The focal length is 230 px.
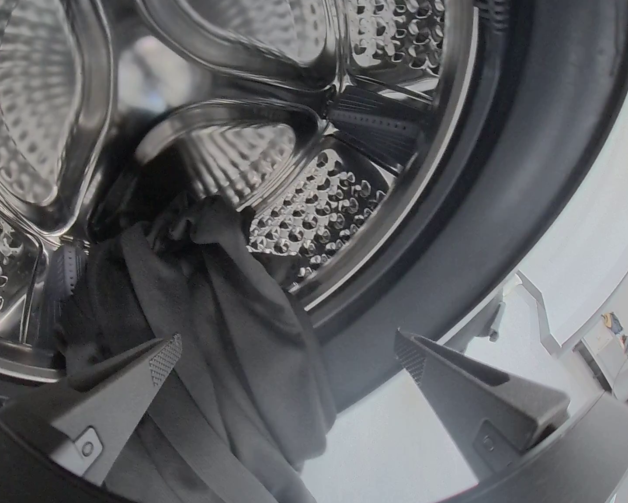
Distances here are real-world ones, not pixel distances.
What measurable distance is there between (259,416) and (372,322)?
0.096 metres

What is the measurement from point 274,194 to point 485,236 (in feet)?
1.073

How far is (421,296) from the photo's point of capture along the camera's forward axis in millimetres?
141

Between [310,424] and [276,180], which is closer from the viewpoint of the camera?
[310,424]

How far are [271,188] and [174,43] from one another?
26.3 cm

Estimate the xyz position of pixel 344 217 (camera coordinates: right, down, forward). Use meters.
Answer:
(0.043, -0.047, 0.315)

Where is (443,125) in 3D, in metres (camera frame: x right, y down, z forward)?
(0.086, -0.077, 0.124)

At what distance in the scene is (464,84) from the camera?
99 mm

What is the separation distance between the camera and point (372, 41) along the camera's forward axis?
211 mm

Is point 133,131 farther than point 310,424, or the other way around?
point 133,131

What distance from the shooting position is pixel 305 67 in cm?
24.7

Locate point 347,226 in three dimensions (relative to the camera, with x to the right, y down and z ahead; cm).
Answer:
(4.6, -3.4, 31.1)

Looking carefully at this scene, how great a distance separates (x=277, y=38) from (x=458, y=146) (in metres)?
0.243

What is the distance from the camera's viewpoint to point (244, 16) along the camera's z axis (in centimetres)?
15.8

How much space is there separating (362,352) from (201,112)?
0.277 m

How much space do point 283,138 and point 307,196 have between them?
0.098 metres

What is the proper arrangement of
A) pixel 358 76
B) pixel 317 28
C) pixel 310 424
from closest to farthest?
pixel 310 424
pixel 317 28
pixel 358 76

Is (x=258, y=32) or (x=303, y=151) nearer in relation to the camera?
(x=258, y=32)

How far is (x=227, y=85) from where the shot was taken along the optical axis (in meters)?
0.199

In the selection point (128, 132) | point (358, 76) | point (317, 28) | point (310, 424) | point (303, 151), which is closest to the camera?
point (310, 424)

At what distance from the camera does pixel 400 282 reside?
15.1 centimetres

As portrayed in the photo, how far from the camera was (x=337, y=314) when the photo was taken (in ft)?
0.550

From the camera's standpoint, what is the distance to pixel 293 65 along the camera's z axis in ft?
0.774
